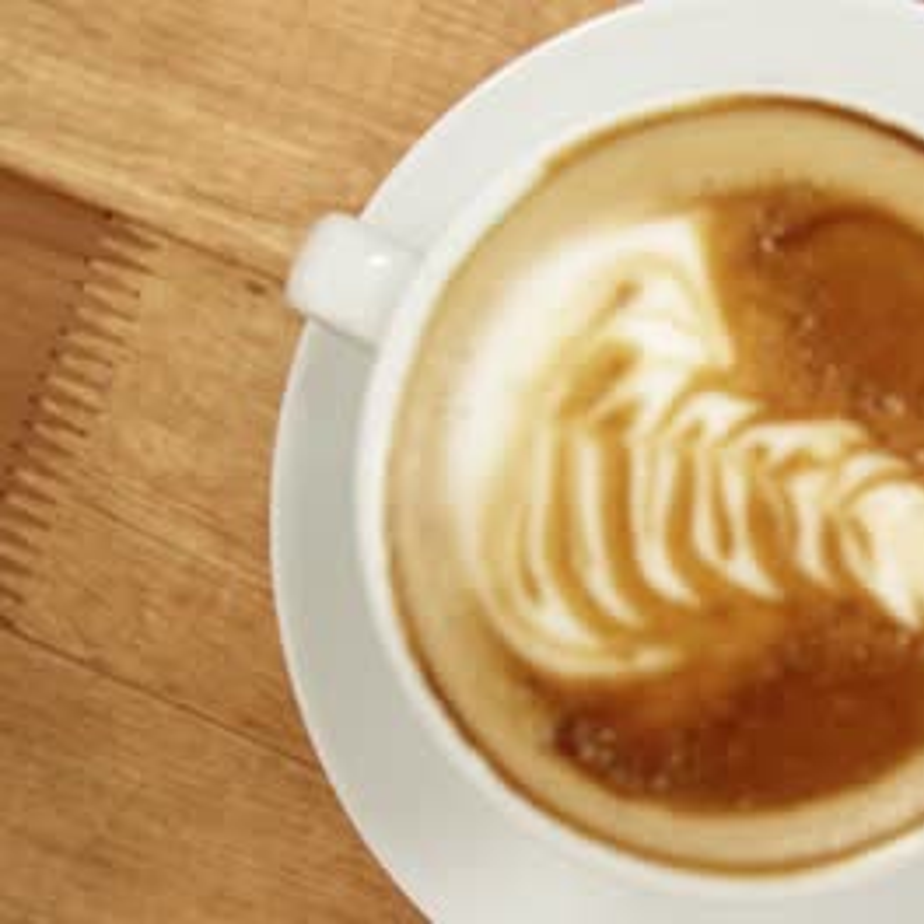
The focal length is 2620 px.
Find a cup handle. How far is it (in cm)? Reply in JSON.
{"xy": [351, 278], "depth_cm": 33.4}
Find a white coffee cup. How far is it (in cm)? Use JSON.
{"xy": [393, 327], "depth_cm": 33.0}
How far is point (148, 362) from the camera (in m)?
0.42
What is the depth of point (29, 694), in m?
0.43
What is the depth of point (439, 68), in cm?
41.6
